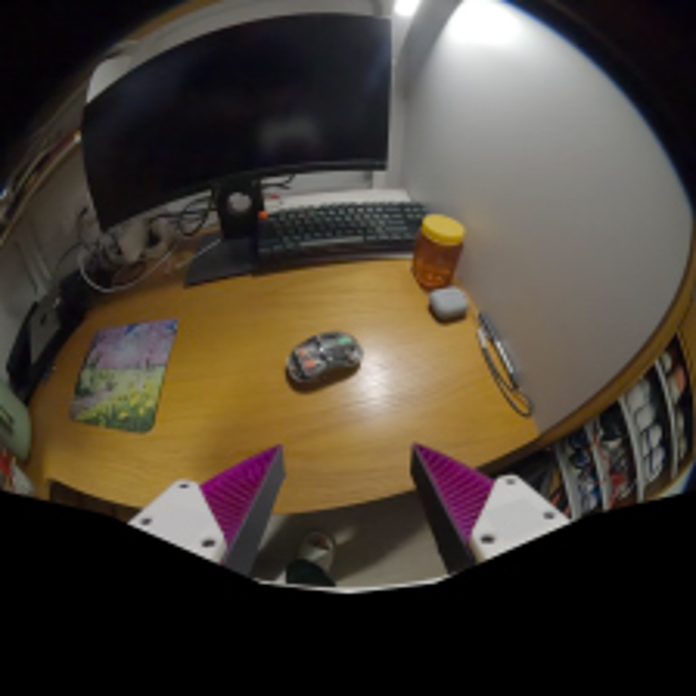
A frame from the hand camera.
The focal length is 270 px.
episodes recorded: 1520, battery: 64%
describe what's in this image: A gripper with two purple-ribbed fingers faces a wooden desk that has a monitor, keyboard, mouse, yellow-lidded jar and a small floral mat on it.
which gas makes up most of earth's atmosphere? Nitrogen
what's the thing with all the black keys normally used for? It's a keyboard, used for typing text and commands into a computer.
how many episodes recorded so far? 1520 episodes
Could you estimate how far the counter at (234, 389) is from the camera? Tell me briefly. Roughly 35.1 cm.
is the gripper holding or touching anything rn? No, it's empty
